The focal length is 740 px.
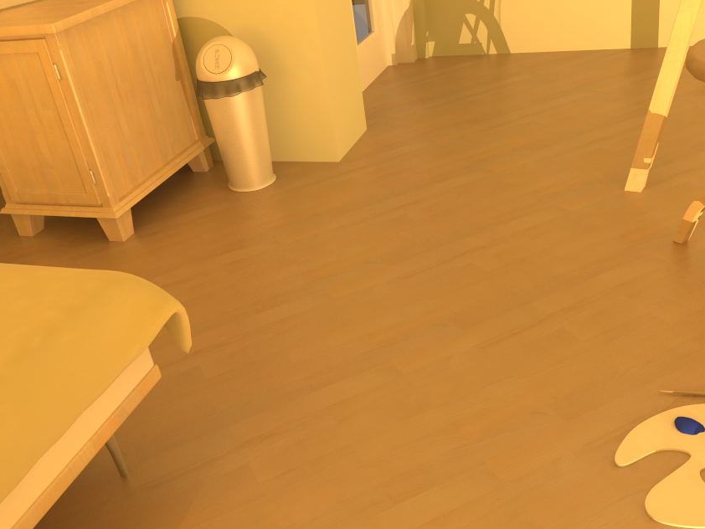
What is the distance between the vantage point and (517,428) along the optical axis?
1.49 meters

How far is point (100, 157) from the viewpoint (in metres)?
2.36

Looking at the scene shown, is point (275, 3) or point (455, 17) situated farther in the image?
point (455, 17)

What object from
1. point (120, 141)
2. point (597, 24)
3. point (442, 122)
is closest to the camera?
point (120, 141)

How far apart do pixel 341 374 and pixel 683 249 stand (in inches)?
39.4

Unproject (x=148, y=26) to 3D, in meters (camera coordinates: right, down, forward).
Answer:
(-0.71, -0.82, 2.59)

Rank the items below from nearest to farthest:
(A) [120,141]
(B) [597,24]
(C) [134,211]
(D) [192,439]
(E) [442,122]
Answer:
(D) [192,439]
(A) [120,141]
(C) [134,211]
(E) [442,122]
(B) [597,24]

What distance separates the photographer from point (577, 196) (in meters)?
2.34

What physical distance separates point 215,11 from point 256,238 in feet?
2.98

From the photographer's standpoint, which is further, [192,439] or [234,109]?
[234,109]

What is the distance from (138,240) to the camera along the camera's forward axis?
2.49 meters

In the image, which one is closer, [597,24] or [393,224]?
[393,224]

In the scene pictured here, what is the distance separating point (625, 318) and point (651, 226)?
18.6 inches

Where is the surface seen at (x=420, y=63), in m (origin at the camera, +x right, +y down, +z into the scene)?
(0.36, -1.05, 3.88)

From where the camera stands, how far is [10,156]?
97.1 inches

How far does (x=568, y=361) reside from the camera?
165cm

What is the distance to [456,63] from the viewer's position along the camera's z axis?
3.79 metres

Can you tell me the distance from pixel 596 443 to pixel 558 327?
388 mm

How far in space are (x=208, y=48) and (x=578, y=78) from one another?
1.71m

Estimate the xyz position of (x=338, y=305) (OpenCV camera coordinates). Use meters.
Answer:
(-0.04, 0.11, 1.98)

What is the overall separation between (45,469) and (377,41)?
297 cm

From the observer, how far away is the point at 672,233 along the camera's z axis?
2070 mm

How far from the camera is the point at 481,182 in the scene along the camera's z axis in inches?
99.2
